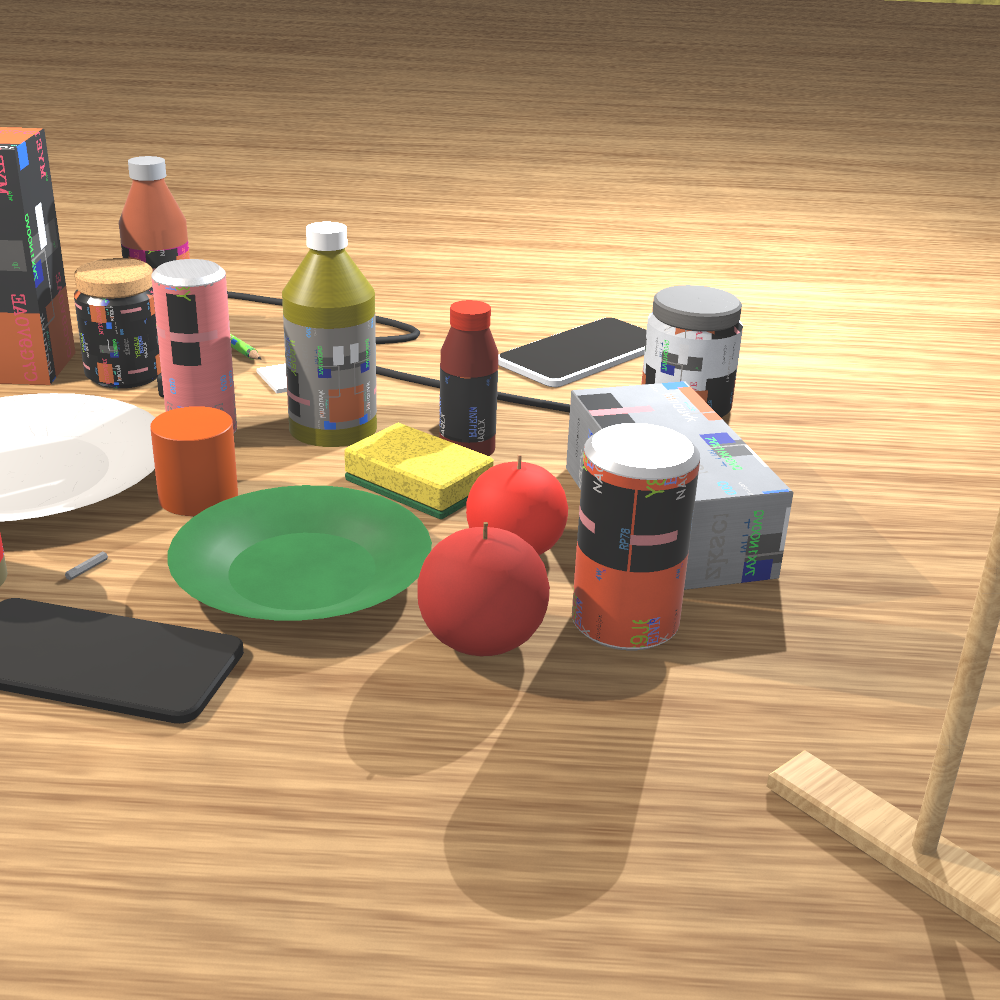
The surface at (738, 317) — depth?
0.993m
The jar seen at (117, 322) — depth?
1.011m
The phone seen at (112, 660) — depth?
0.700m
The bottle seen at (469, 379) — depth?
0.918m
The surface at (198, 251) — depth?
1.373m
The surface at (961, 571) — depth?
0.832m
